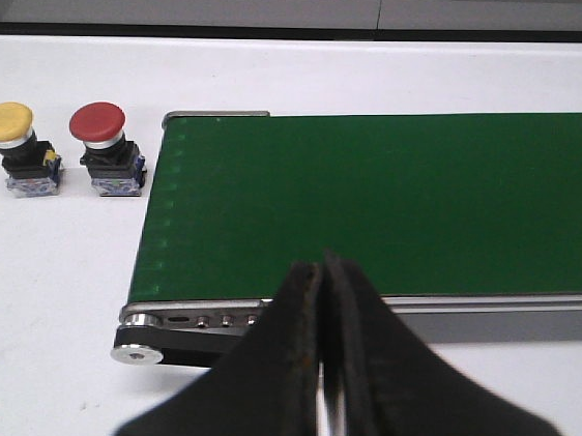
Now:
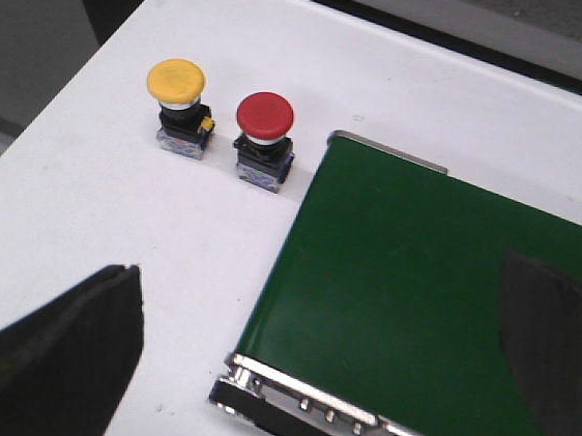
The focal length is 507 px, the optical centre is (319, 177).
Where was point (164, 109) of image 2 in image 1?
[2, 152]
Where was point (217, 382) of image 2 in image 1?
[118, 332]
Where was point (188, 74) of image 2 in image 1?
[14, 111]
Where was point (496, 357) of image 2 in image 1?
[348, 227]
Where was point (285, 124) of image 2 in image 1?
[118, 122]
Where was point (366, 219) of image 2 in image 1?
[212, 168]
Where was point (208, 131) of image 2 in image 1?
[55, 163]
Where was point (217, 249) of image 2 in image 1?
[98, 258]
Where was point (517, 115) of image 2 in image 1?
[328, 69]
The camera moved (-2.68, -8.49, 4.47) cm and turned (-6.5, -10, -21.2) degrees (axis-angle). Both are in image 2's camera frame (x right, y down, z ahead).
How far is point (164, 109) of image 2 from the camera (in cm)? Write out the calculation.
In image 1: (2, 152)
Lens distortion: small
With the camera's turn undone = (2, 152) rotated by (6.5, 10, 21.2) degrees = (144, 8)
Parallax in y = 8 - 109 = -101 px
Pixels from centre = 8 - 177 = -169 px
Depth = (focal length * move down - pixels from centre * move ahead) / parallax = (507 * (-8.49) - (-169) * 4.47) / (-101) = (-4304.43 - (-755.43)) / (-101) = -3549 / (-101) = 35.1 cm
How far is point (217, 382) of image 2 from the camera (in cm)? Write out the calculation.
In image 1: (118, 332)
Lens distortion: small
With the camera's turn undone = (118, 332) rotated by (6.5, 10, 21.2) degrees = (187, 205)
Parallax in y = 205 - 382 = -177 px
Pixels from centre = 205 - 177 = 28 px
Depth = (focal length * move down - pixels from centre * move ahead) / parallax = (507 * (-8.49) - 28 * 4.47) / (-177) = (-4304.43 - 125.16) / (-177) = -4429.59 / (-177) = 25.0 cm
